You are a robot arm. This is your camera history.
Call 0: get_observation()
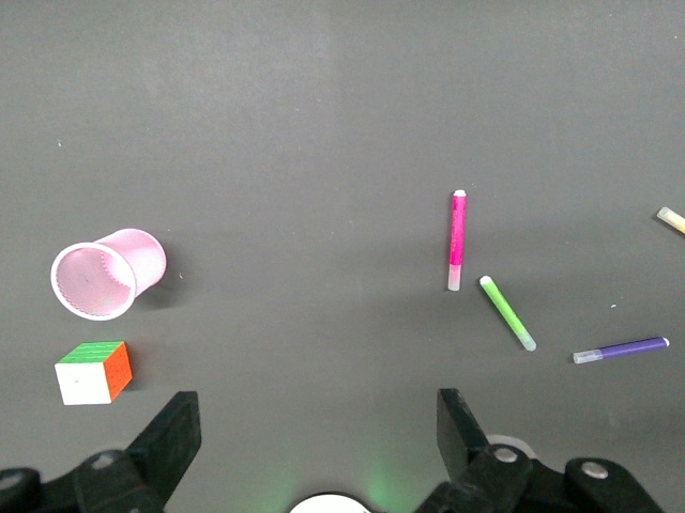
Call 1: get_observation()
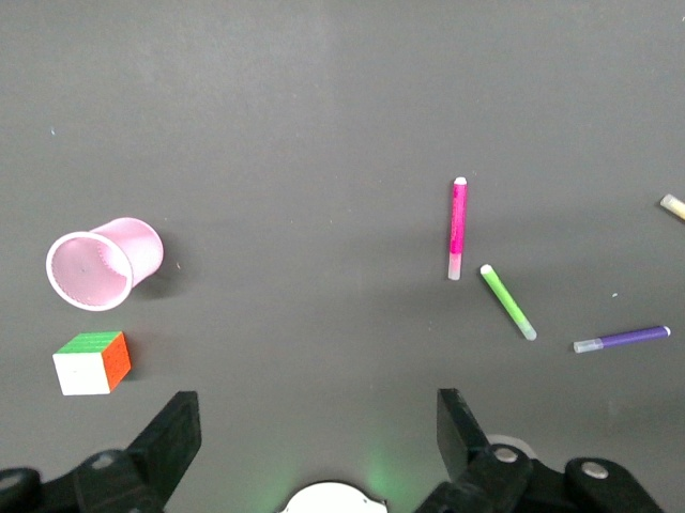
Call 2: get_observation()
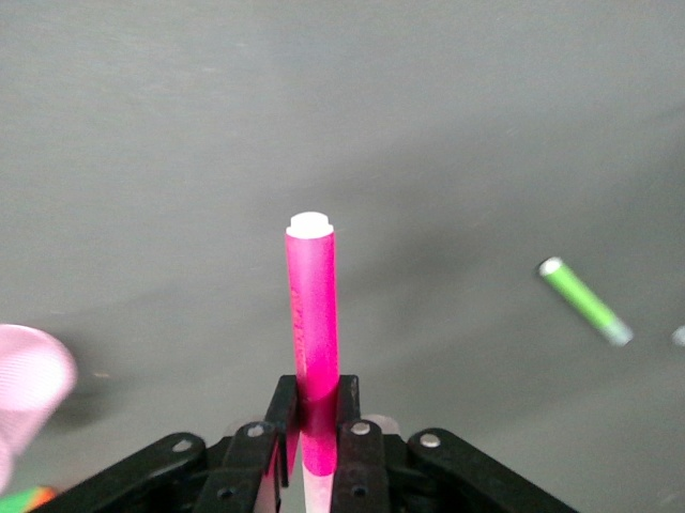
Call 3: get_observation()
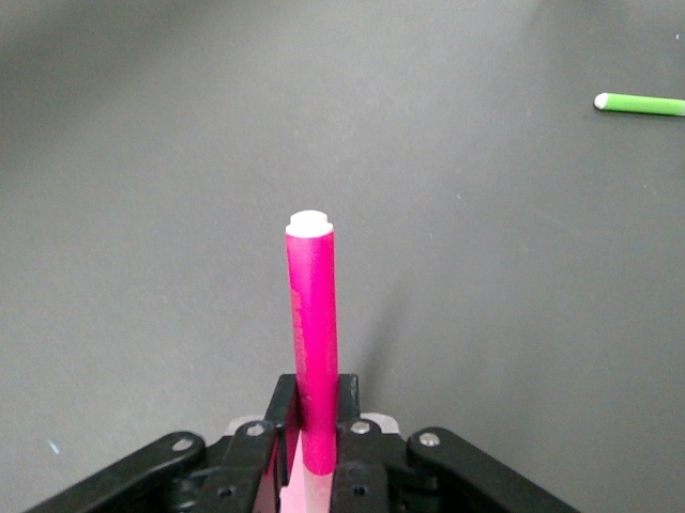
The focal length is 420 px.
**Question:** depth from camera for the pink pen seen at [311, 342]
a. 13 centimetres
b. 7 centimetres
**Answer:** a

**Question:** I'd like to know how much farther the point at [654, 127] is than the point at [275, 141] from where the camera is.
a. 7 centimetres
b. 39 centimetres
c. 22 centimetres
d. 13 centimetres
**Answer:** a

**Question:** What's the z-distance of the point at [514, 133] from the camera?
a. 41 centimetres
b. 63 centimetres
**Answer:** a

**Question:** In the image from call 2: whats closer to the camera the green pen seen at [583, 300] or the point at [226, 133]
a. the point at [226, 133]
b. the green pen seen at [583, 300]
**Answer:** a

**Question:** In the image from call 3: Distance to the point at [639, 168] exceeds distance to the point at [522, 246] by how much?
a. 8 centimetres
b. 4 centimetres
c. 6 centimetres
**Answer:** c

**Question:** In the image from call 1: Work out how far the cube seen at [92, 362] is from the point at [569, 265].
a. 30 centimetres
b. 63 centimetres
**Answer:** b

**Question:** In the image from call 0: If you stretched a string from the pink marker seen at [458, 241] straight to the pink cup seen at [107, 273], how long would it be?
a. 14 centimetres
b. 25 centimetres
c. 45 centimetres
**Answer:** c

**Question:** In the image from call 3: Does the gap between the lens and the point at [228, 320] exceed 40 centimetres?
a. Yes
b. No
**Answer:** b

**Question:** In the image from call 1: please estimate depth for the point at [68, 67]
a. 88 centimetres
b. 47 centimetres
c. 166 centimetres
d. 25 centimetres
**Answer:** b

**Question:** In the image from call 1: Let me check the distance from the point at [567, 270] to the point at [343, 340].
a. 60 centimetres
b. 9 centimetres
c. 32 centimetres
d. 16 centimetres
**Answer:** c

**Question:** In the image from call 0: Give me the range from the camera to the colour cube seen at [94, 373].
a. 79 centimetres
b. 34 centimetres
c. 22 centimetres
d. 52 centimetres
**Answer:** d

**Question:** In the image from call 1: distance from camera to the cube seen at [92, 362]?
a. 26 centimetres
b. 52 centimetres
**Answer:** b

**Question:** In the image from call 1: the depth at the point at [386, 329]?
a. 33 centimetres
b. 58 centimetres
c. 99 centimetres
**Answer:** b

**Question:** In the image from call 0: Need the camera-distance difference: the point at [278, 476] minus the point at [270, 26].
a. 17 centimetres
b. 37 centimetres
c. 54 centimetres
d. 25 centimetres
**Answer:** a

